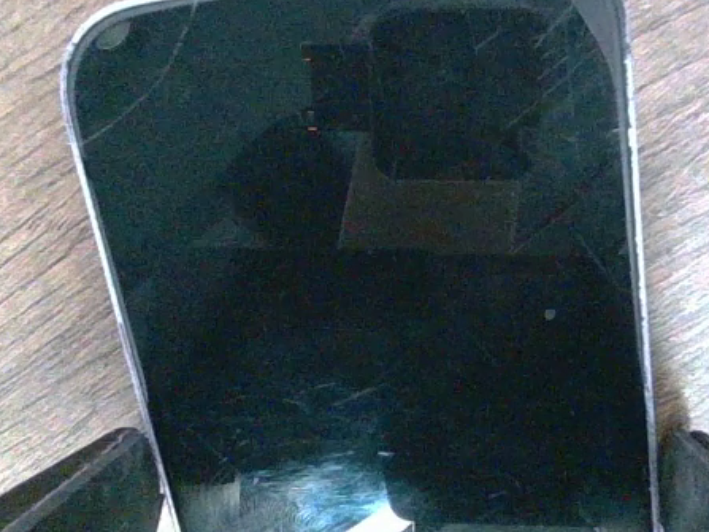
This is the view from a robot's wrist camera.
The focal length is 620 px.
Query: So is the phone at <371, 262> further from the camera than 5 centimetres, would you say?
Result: yes
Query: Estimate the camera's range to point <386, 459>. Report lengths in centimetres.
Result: 9.0
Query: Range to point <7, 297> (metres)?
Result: 0.098
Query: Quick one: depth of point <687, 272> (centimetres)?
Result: 8.5
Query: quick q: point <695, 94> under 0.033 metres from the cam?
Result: no
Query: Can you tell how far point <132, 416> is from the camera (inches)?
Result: 4.0
